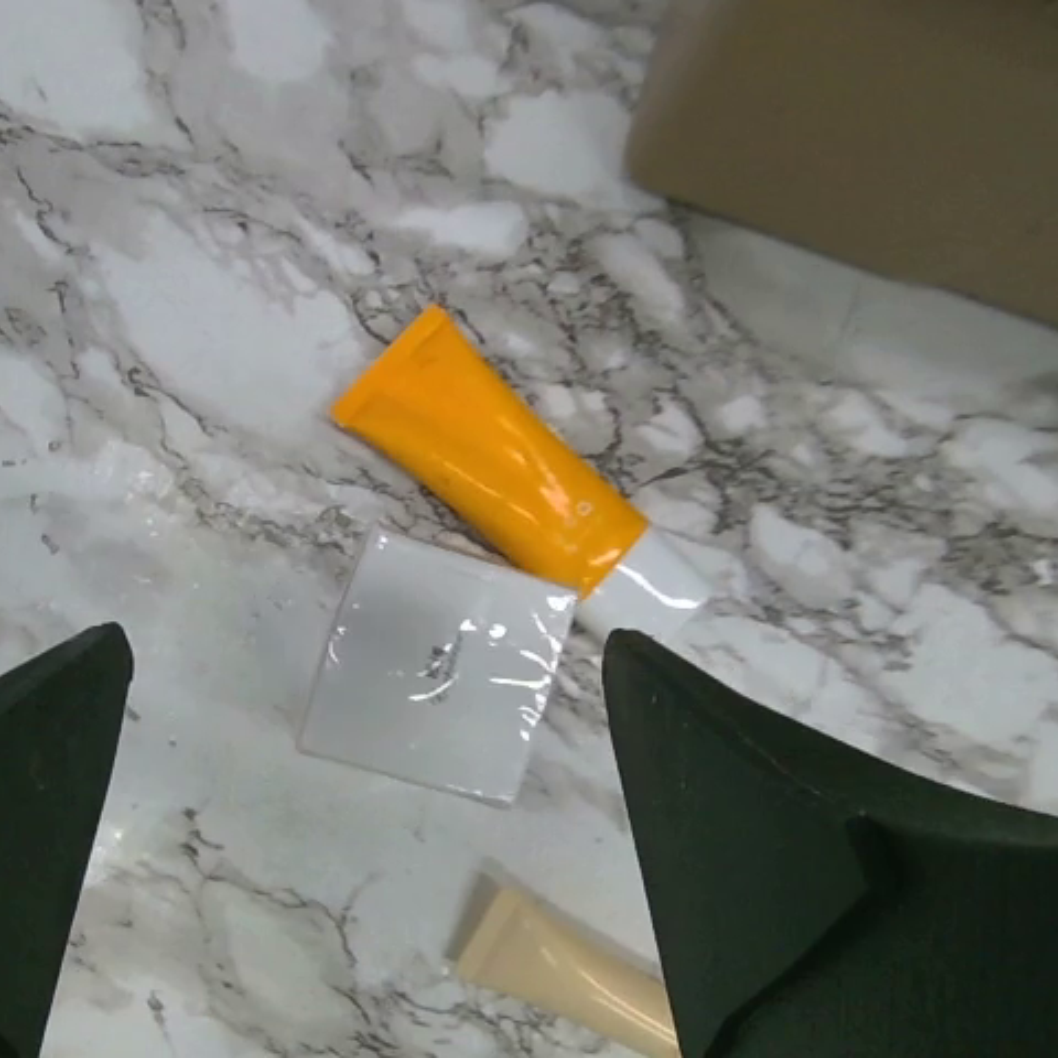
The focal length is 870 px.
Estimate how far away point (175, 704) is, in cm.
24.9
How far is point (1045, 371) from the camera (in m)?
0.282
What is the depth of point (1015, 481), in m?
0.278
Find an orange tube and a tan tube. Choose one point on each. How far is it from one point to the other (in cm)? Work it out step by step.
Orange tube: at (428, 406), depth ≈ 24.8 cm
Tan tube: at (521, 953), depth ≈ 24.7 cm
Difference in the image plane ≈ 15.9 cm
Depth difference = 24.8 - 24.7 = 0.1 cm
Straight-line distance = sqrt(difference in the image plane^2 + depth difference^2) = sqrt(15.9^2 + 0.1^2) = 15.9 cm
